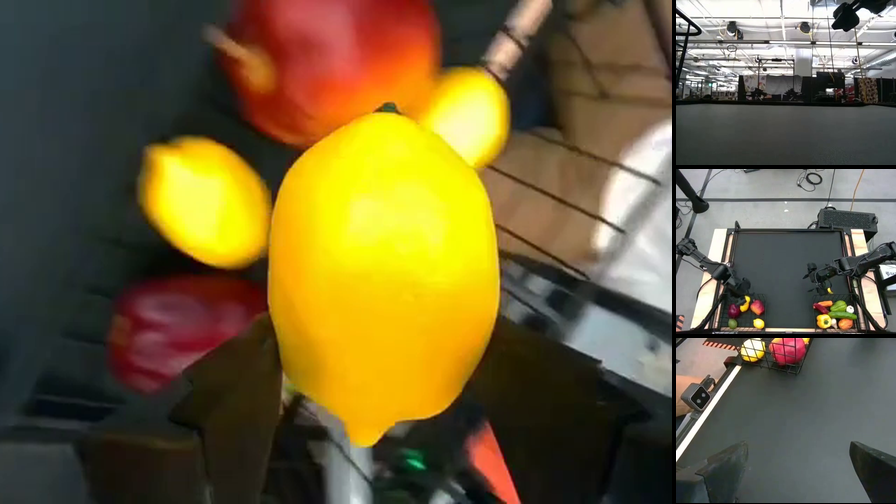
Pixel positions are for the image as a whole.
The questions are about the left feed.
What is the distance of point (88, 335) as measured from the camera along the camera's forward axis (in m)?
0.234

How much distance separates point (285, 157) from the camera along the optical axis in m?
0.247

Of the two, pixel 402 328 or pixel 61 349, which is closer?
pixel 402 328

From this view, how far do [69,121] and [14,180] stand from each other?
0.034 m

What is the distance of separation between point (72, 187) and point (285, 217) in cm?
15.6

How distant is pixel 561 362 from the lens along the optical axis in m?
0.075

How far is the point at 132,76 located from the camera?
193 mm

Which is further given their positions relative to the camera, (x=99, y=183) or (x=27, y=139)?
(x=99, y=183)

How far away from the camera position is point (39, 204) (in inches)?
7.78

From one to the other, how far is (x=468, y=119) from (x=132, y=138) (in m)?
0.174

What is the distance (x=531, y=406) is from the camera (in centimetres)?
7.7

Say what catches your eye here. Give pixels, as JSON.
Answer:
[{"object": "apple", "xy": [328, 64]}]

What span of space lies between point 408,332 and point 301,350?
2.2cm

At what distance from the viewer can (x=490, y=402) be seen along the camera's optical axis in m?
0.092

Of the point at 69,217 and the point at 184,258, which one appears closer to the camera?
the point at 69,217

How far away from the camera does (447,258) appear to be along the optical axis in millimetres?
83

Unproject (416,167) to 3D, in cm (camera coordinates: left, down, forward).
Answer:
(-1.5, -1.6, 8.5)

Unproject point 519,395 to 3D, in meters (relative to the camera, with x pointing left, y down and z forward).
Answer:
(-0.033, 0.026, 0.081)
